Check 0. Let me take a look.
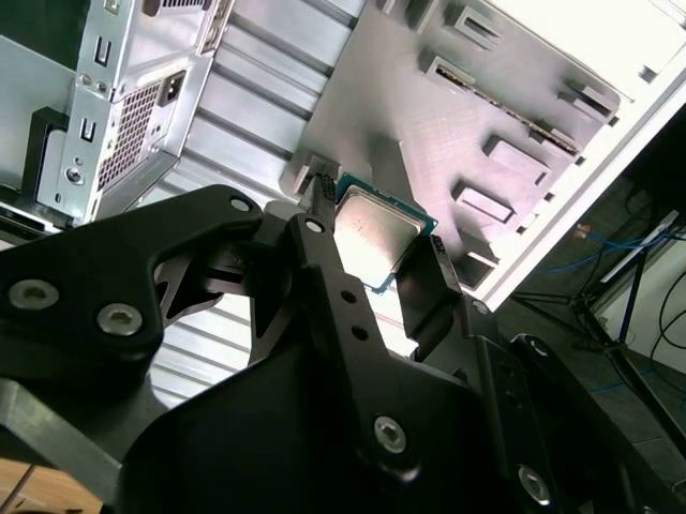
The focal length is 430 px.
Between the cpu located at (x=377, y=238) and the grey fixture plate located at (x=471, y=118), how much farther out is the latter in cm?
20.3 cm

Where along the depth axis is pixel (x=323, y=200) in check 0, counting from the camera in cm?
13.2 cm

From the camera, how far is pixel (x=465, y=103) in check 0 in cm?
34.4 cm

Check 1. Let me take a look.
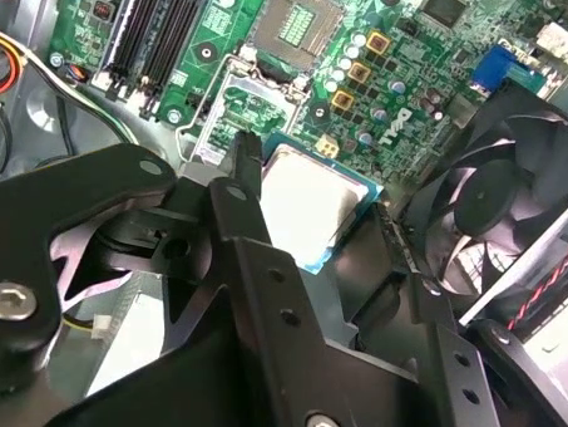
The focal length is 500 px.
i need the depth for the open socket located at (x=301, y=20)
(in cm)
27.4 cm

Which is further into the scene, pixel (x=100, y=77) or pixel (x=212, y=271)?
pixel (x=100, y=77)

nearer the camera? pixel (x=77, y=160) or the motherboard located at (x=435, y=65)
pixel (x=77, y=160)

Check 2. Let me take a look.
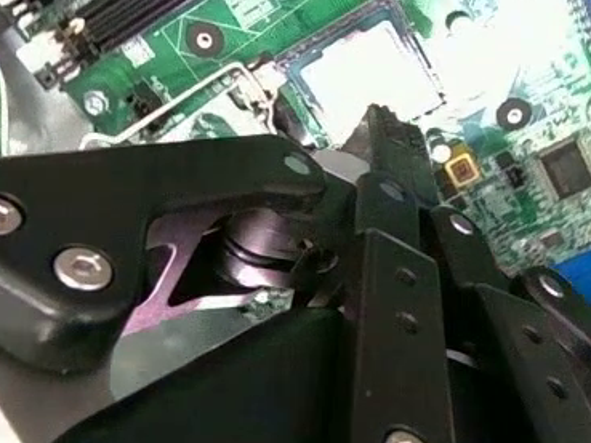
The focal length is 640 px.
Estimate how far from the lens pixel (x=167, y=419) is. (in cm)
6.5 cm

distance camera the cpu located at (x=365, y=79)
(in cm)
20.1 cm

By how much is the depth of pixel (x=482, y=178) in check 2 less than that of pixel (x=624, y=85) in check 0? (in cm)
11.6 cm

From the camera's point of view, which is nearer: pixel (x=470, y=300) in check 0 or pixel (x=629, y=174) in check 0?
pixel (x=470, y=300) in check 0

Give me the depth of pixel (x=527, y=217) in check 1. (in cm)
19.7 cm

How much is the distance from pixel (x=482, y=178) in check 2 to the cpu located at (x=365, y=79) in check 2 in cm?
5.9 cm

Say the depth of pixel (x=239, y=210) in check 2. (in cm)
10.3 cm

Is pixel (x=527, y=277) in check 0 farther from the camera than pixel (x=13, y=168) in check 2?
yes

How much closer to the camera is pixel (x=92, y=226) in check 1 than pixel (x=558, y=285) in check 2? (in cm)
3.1 cm

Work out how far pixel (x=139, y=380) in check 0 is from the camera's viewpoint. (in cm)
6.6 cm

